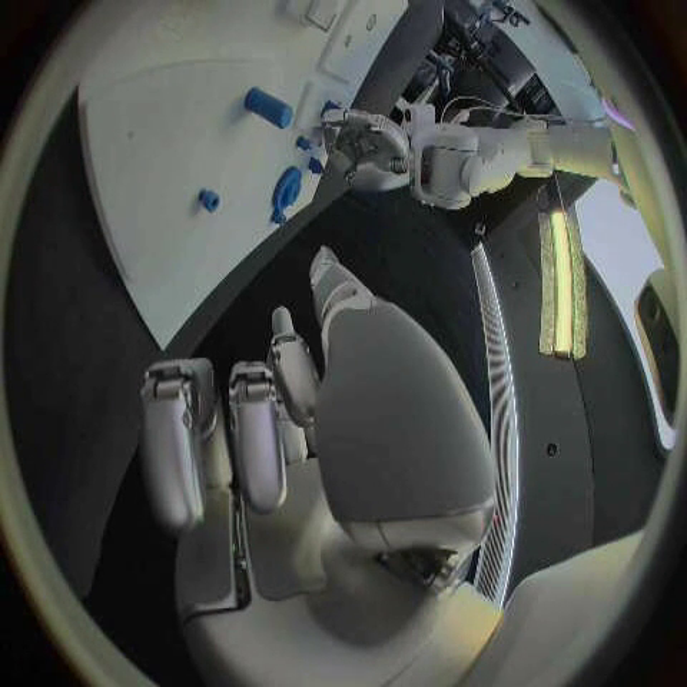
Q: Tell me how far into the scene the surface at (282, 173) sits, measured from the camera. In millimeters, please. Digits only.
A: 235
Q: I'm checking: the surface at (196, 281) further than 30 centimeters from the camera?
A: nope
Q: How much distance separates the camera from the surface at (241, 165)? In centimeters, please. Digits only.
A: 14.8
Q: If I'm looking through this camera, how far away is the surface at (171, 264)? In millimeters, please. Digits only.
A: 133
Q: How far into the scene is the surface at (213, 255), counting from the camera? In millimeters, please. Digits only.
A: 199
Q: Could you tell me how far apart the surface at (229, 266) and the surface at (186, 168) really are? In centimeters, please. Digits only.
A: 17.1
